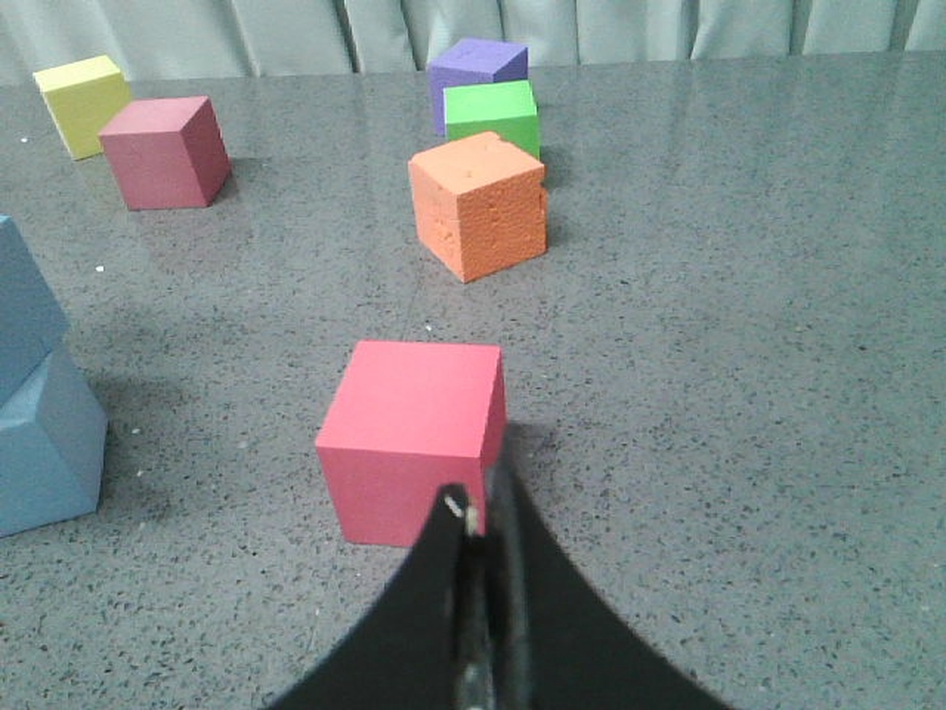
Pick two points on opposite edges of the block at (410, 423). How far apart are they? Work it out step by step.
True size ≈ 8.2 cm
Edge pixels: (406, 545), (414, 343)
Size in pixels = √((414 - 406)² + (545 - 343)²) = 202 px
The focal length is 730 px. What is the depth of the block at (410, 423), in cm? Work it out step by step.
Depth = focal length × true size / size in pixels = 730 × 8.2 / 202 = 29.6 cm
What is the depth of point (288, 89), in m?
0.72
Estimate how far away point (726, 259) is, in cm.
43.9
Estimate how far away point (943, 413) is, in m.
0.33
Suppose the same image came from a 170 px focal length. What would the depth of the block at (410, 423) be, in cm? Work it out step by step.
Depth = focal length × true size / size in pixels = 170 × 8.2 / 202 = 6.9 cm
